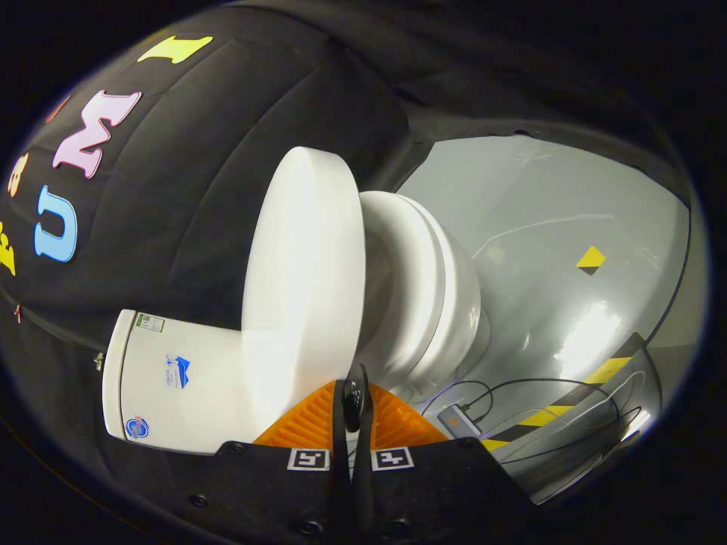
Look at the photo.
From where this photo was taken, how far away is pixel column 469, row 116?
Options: 0.358 m | 0.683 m
0.683 m
Looking at this photo, what's the depth of pixel column 142, row 270?
Options: 0.619 m | 0.346 m
0.619 m
How far off is pixel column 192, row 442 from whoever took this picture?
Options: 0.699 m | 0.387 m | 0.118 m | 0.214 m
0.214 m
Say which is nearer to the lens: pixel column 333, row 151 or pixel column 218, row 119.
Options: pixel column 218, row 119 | pixel column 333, row 151
pixel column 218, row 119
